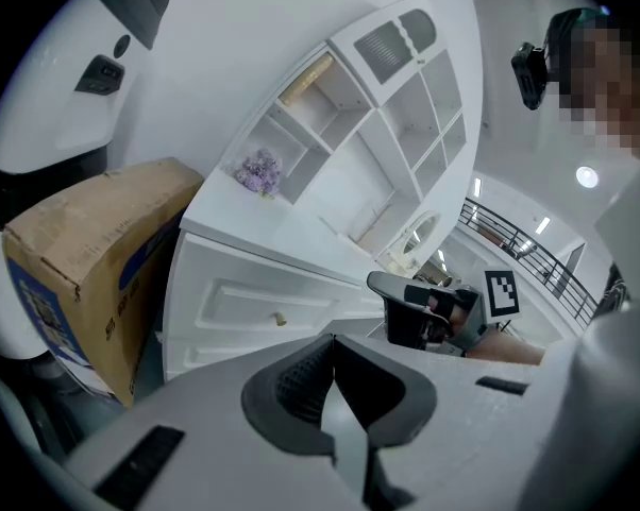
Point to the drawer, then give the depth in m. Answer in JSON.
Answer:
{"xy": [254, 307], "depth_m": 0.257}

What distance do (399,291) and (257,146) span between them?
73.7 cm

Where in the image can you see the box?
[83,275]

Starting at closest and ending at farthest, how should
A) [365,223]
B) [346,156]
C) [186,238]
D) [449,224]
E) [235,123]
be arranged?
[186,238] → [235,123] → [346,156] → [365,223] → [449,224]

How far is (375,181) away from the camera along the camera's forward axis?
968mm

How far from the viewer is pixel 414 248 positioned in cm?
188.5

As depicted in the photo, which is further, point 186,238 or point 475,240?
point 475,240

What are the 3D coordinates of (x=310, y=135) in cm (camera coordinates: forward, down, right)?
(45.3, -39.0, -3.3)

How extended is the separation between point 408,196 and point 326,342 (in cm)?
117.2

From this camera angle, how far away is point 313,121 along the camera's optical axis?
1.956 ft

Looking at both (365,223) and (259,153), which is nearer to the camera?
(259,153)

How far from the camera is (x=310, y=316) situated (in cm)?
37.3

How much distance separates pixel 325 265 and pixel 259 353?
0.817ft

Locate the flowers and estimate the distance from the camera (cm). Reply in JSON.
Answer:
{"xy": [260, 171], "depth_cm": 41.2}

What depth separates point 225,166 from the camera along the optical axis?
394mm

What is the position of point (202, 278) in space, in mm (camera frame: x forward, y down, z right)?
(181, 29, -150)

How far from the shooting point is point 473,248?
10.180 feet

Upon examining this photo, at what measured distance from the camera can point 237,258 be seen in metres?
0.194

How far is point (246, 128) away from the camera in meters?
0.362

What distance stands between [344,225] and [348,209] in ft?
0.382
